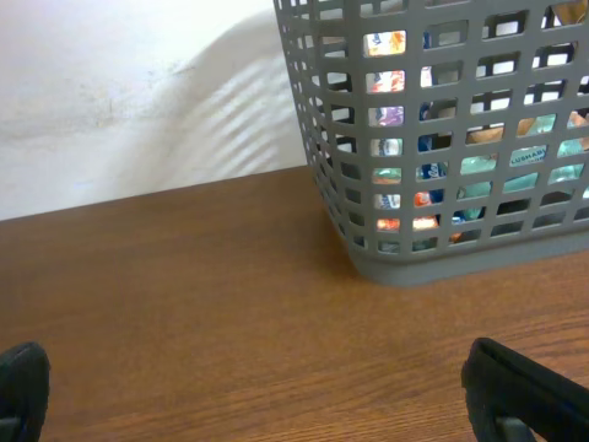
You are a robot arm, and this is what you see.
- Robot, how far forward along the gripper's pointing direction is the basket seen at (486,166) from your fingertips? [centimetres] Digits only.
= 21.0
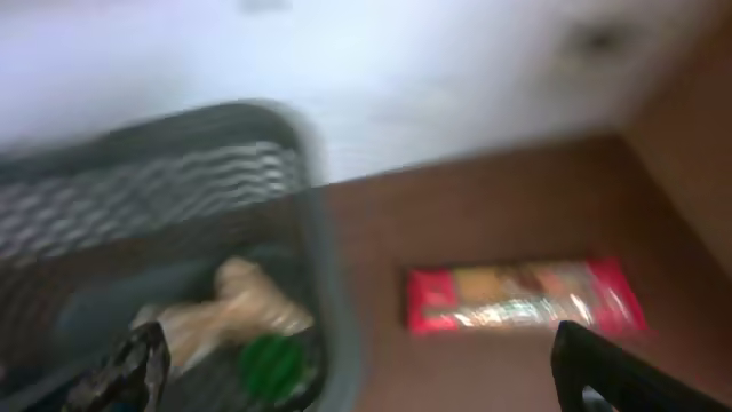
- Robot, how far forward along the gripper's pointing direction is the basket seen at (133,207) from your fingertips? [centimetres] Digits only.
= 30.6
